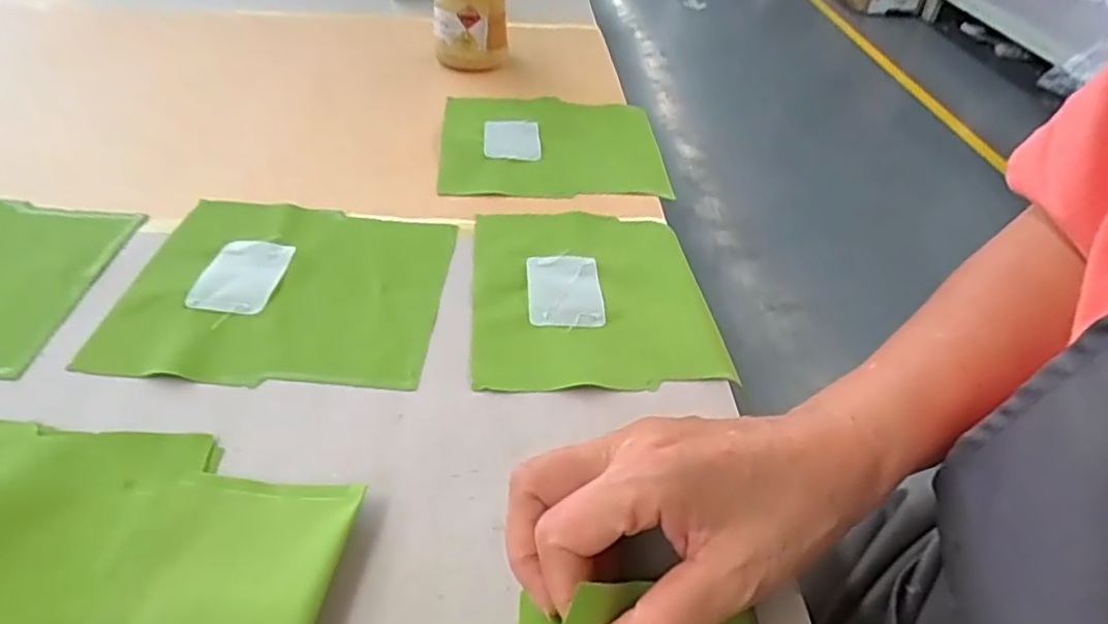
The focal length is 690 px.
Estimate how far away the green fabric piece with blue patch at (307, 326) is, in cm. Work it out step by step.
Edges: (71, 368), (456, 229)
Actual size ≈ 22.9 cm
Size in pixels = √((456 - 71)² + (368 - 229)²) = 409 px
Distance = focal length · actual size / size in pixels = 690 · 22.9 / 409 = 38.6 cm
